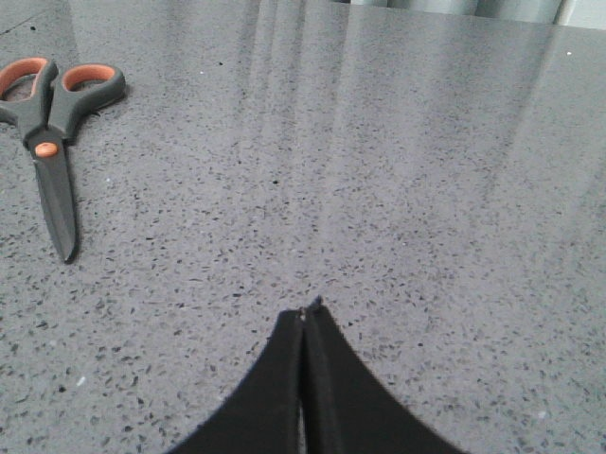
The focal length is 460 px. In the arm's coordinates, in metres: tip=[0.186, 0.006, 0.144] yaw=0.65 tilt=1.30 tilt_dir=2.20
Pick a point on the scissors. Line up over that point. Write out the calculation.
Scissors: pixel (52, 123)
Going straight down, the gripper lands at: (303, 423)
Error right in the picture ≈ -0.134 m
Error up in the picture ≈ 0.161 m
Picture right, in the arm's axes = (cos(yaw), sin(yaw)) = (cos(0.65), sin(0.65)) = (0.796, 0.605)
Picture up, in the arm's axes = (-sin(yaw), cos(yaw)) = (-0.605, 0.796)
Move = error right * picture right + error up * picture up = -0.134 * (0.796, 0.605) + 0.161 * (-0.605, 0.796) = (-0.204, 0.047) m
Goal = tip + move = (0.186, 0.006) + (-0.204, 0.047) = (-0.018, 0.053) m
Length of the move = sqrt((-0.204)^2 + 0.047^2) = 0.209 m
Already lined up (within 0.02 m)? 0.209 >= 0.02, so no
